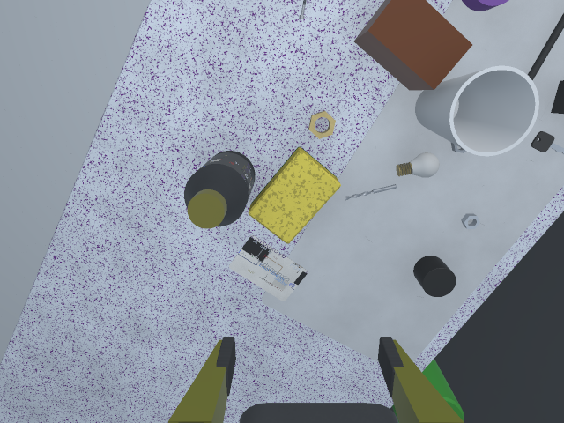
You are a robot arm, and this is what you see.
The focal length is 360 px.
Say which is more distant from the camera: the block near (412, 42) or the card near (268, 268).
the card
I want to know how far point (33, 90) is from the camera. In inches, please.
45.9 inches
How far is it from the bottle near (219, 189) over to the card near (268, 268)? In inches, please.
6.9 inches
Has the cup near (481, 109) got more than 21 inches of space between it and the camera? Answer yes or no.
no
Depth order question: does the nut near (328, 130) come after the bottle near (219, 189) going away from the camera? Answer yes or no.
yes
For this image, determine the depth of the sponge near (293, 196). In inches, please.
15.2 inches
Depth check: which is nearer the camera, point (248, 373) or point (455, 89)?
point (455, 89)
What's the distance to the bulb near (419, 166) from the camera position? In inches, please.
15.3 inches
